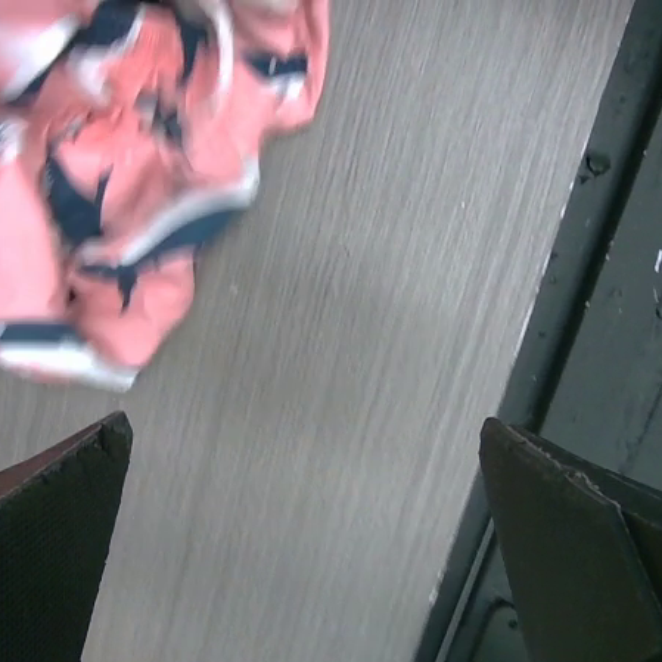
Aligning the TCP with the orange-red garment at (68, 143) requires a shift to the left.
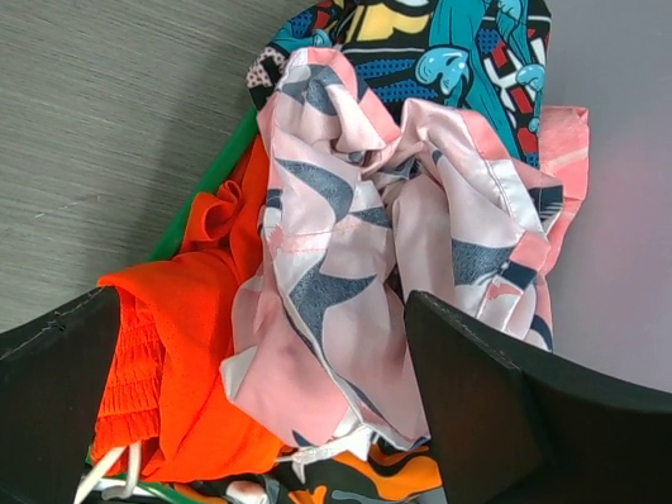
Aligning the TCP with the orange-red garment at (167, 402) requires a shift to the left.
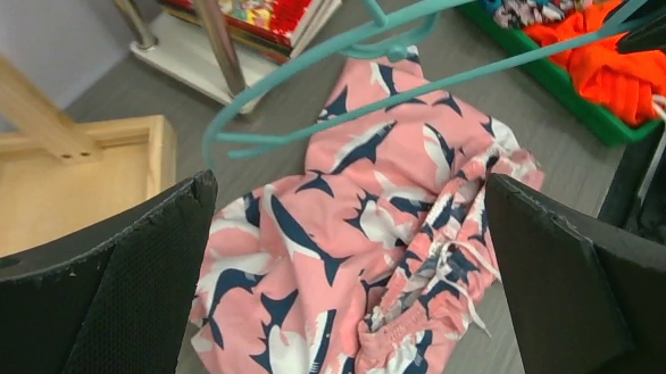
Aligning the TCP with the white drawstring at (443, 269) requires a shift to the right.
